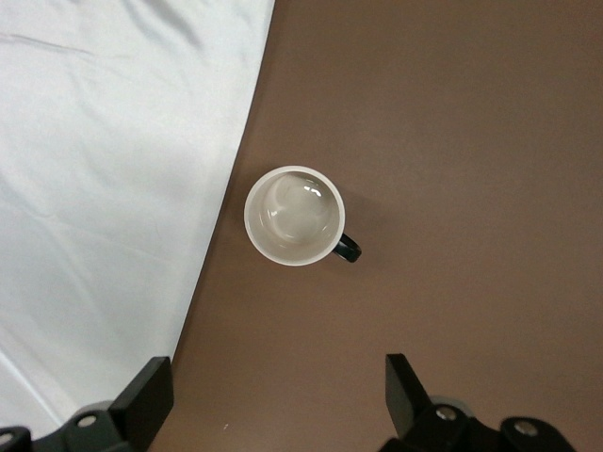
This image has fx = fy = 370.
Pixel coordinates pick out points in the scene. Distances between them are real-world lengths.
Prompt: dist pixel (x=480, y=258) to pixel (x=523, y=212)? No need to be exact.
Response: 0.07 m

Prompt: Where in the image do you see a white mug, and how far from the camera (in m)?
Response: (x=292, y=216), 0.42 m

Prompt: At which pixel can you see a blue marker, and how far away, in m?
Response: This photo doesn't show any blue marker.

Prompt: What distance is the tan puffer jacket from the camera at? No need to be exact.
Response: I can't spot any tan puffer jacket.

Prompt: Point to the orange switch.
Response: I don't see the orange switch anywhere in the frame.

Prompt: the depth at pixel (x=14, y=117)? No need to be exact.
Response: 0.43 m

